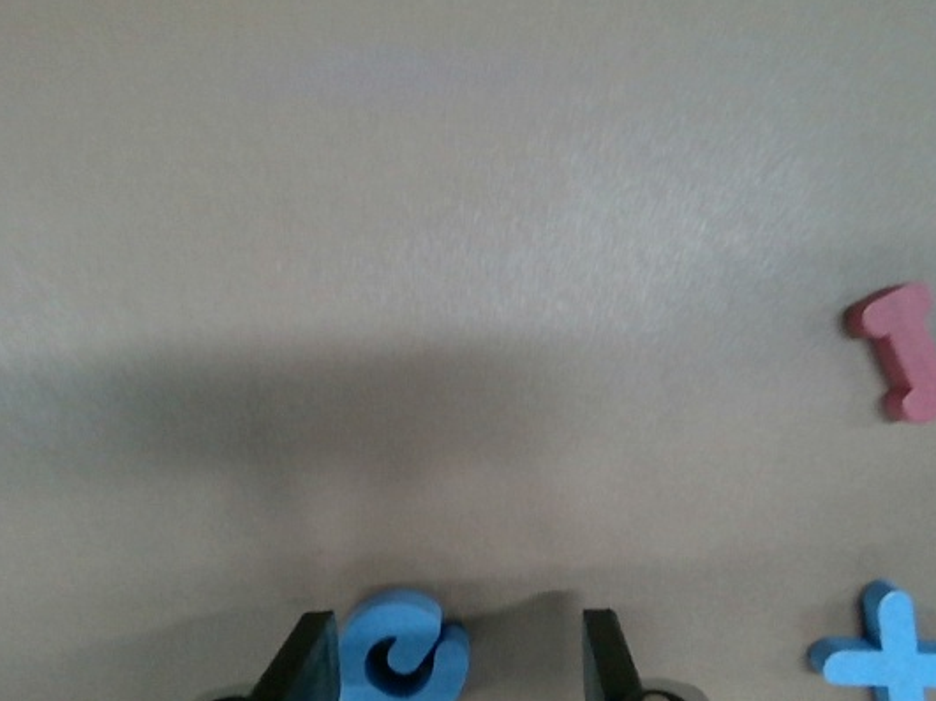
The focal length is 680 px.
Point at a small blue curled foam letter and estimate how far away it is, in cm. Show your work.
Location: (402, 657)
Edge pixels: (341, 661), (469, 661)
Size in pixels = 469 − 341 = 128 px
Real size ≈ 2.9 cm
Depth = focal length × real size ÷ size in pixels = 680 × 2.9 ÷ 128 = 15.4 cm
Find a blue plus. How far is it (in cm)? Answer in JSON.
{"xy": [891, 659], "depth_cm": 16.5}
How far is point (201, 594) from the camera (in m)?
0.162
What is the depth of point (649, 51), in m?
0.156
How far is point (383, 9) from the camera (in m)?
0.152
